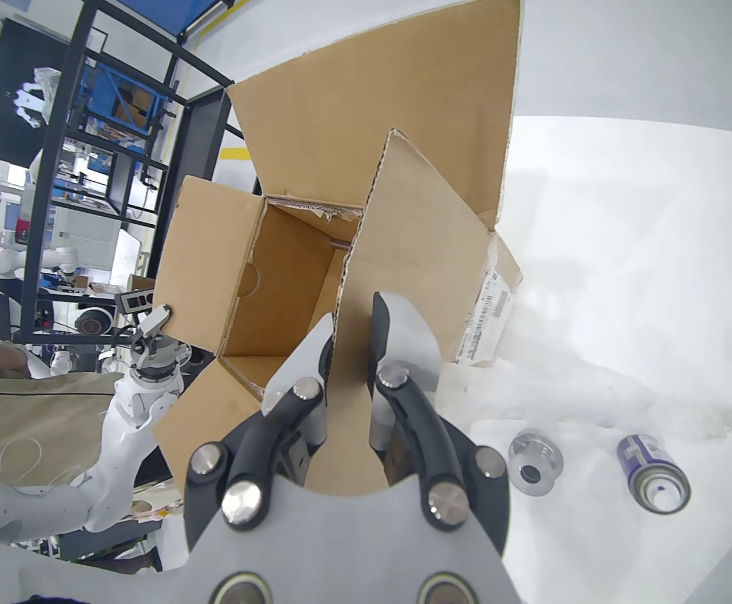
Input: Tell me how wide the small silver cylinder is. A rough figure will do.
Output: 66 millimetres
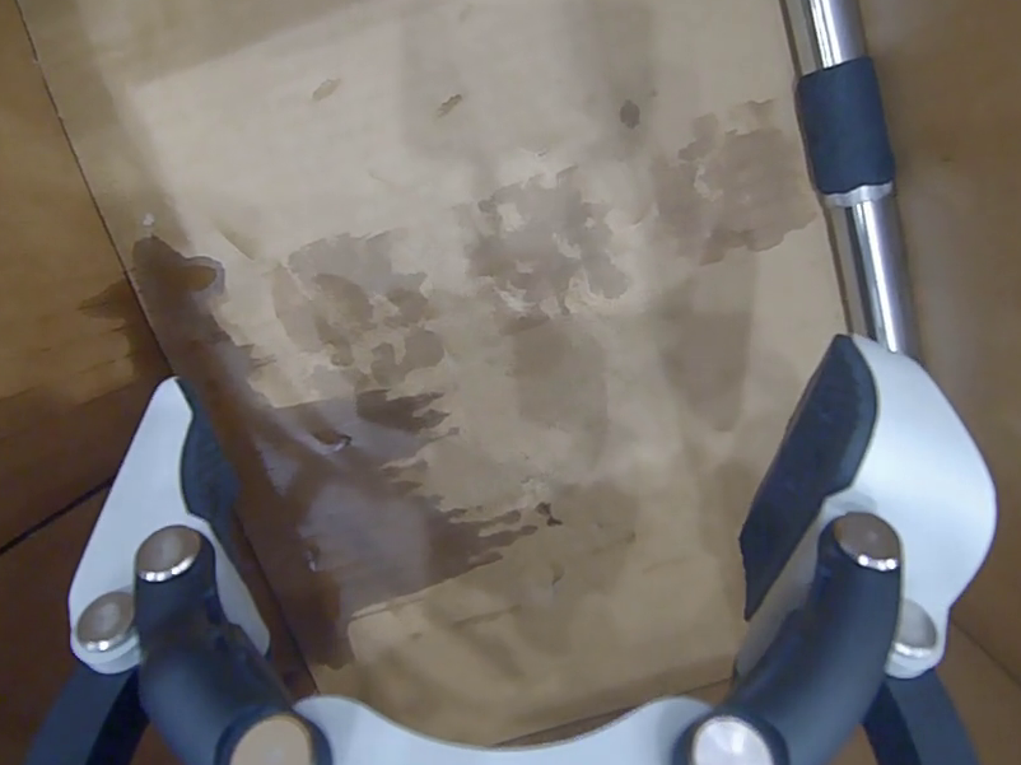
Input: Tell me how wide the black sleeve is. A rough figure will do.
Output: 21 millimetres
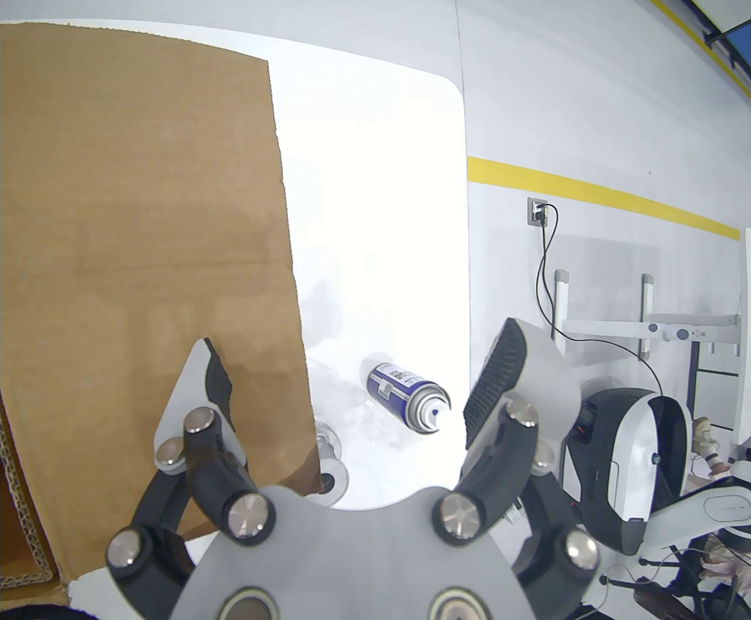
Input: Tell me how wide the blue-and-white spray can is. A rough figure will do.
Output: 43 millimetres
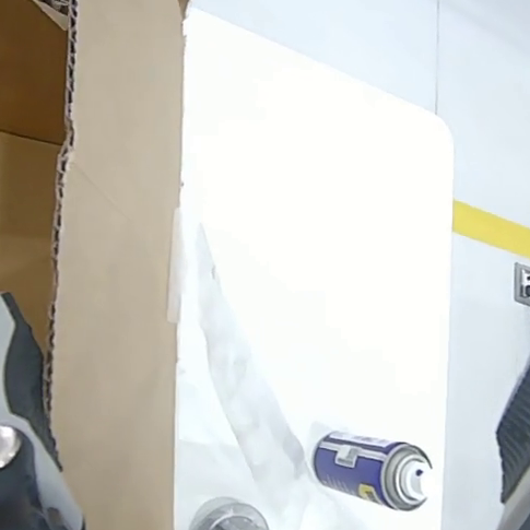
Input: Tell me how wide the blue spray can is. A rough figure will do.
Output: 39 millimetres
